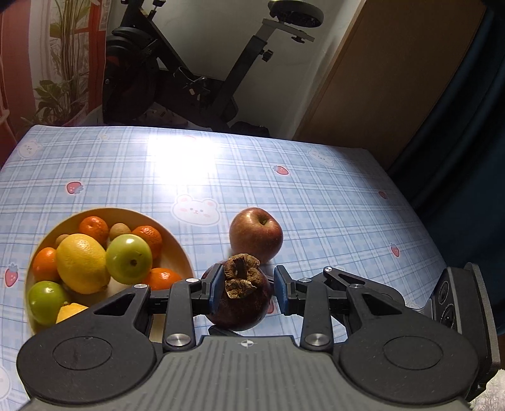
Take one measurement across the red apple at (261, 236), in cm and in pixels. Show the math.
Real size ≈ 6.2 cm
Edges: (230, 226), (282, 243)
Size in the image = sqrt((282 - 230)^2 + (243 - 226)^2) = 55 px
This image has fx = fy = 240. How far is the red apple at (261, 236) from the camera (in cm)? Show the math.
Distance = focal length * real size / size in the image = 240 * 6.2 / 55 = 27.1 cm
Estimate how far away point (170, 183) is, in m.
0.330
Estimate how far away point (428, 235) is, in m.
0.463
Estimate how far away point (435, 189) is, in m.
0.515
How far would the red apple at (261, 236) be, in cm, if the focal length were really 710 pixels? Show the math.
Distance = focal length * real size / size in the image = 710 * 6.2 / 55 = 80.0 cm
